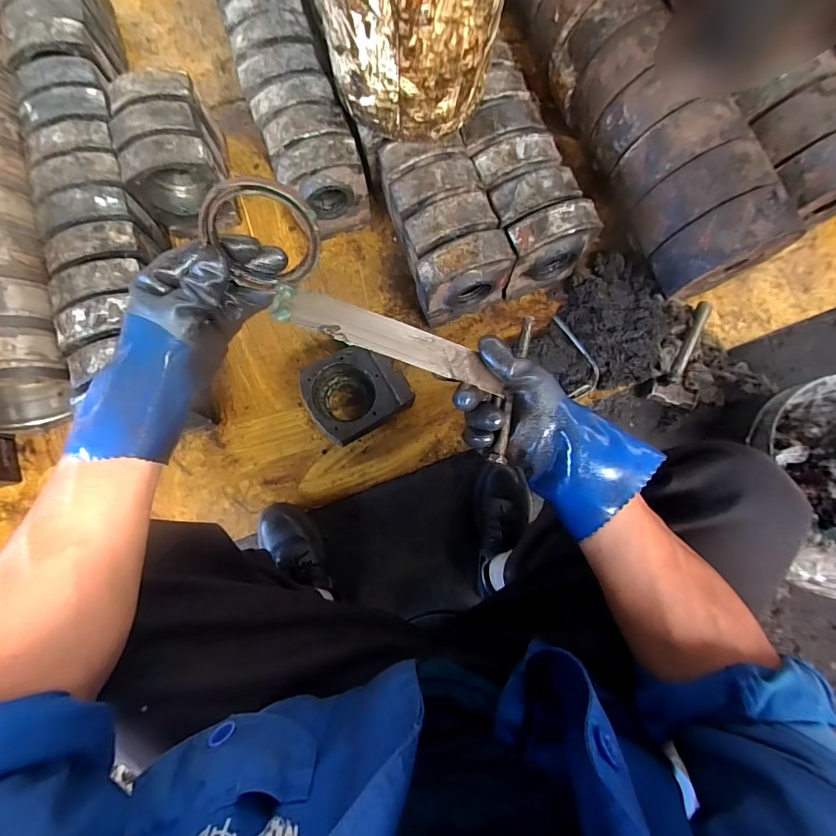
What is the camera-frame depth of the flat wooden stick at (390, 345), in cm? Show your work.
Opposite edges: (273, 303), (503, 386)
Actual size across the line of sight ~ 22.1 cm
Apparent size = sqrt((503 - 273)**2 + (386 - 303)**2) = 245 px
Focal length ~ 400 px
Distance from the camera = focal length * actual size / apparent size = 400 * 22.1 / 245 = 36.1 cm
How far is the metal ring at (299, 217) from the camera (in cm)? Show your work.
Opposite edges: (197, 231), (318, 231)
Actual size across the line of sight ~ 9.5 cm
Apparent size = 318 - 197 = 121 px
Distance from the camera = focal length * actual size / apparent size = 400 * 9.5 / 121 = 31.4 cm
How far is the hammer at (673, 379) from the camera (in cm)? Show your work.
Opposite edges: (711, 305), (665, 405)
Actual size across the line of sight ~ 22.2 cm
Apparent size = sqrt((711 - 665)**2 + (405 - 305)**2) = 110 px
Distance from the camera = focal length * actual size / apparent size = 400 * 22.2 / 110 = 80.7 cm
